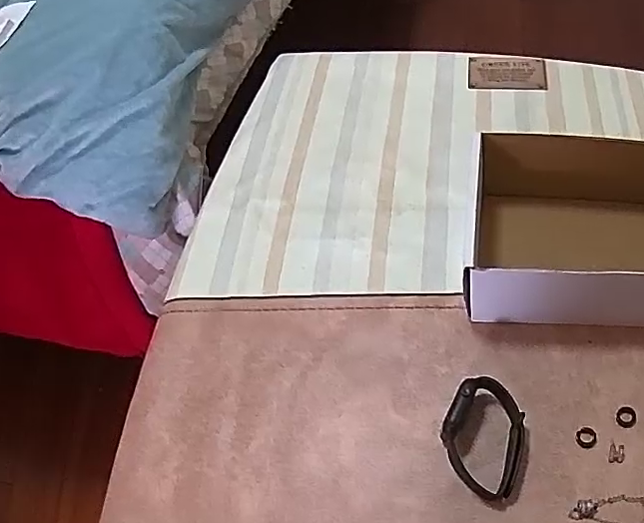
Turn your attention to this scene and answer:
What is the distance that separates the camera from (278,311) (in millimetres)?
459

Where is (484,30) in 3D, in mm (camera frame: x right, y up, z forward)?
(342, 547, 1320)

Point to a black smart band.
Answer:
(484, 435)

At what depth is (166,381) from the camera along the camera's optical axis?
449 mm

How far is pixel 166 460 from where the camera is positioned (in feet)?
1.35

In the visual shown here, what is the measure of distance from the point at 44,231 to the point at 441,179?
0.42m

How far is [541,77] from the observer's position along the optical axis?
54.9cm

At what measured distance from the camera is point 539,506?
0.34 m

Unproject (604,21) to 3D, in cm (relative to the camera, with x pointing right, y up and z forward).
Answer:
(62.6, 60.6, 128.3)

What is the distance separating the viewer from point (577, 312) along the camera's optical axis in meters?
0.38

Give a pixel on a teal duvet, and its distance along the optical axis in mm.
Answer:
[38,29], 514 mm

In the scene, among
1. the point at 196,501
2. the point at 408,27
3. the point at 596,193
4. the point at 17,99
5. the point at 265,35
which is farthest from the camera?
the point at 408,27

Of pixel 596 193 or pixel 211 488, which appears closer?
pixel 211 488

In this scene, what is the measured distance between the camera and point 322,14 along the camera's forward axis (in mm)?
1473

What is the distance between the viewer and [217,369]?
0.44 m

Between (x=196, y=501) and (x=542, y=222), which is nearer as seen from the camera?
(x=196, y=501)

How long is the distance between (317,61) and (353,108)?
95 millimetres

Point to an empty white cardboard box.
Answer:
[602, 298]

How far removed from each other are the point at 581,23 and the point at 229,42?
96.6cm

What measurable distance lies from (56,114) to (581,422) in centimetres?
49.2
